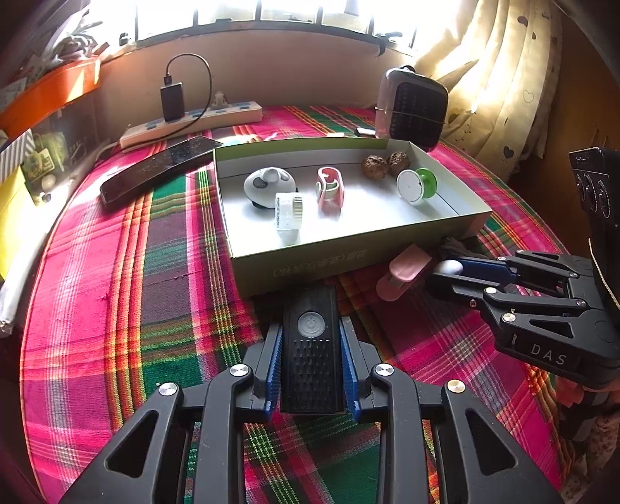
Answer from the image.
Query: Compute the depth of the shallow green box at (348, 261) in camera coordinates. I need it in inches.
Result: 5.8
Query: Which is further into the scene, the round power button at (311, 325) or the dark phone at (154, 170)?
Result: dark phone
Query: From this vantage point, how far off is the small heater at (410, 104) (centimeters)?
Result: 26.9
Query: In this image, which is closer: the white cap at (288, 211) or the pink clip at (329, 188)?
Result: white cap
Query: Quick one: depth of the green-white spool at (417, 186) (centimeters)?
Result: 20.7
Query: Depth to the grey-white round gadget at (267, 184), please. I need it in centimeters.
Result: 18.5
